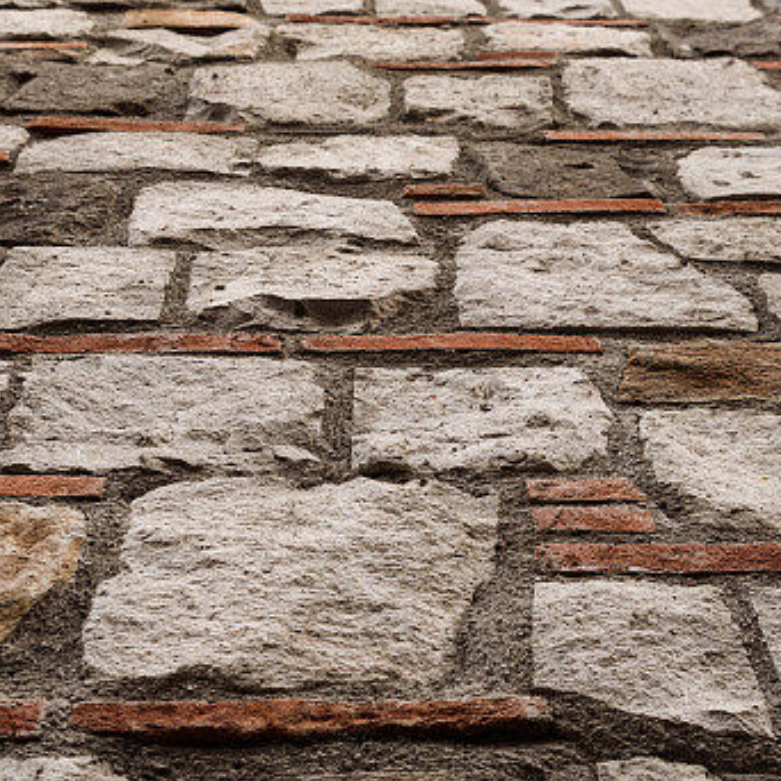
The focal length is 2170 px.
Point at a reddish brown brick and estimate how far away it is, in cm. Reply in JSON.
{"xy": [313, 720], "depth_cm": 128.3}
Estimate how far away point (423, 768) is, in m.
1.261
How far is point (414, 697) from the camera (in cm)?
130.4
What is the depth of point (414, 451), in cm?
154.7
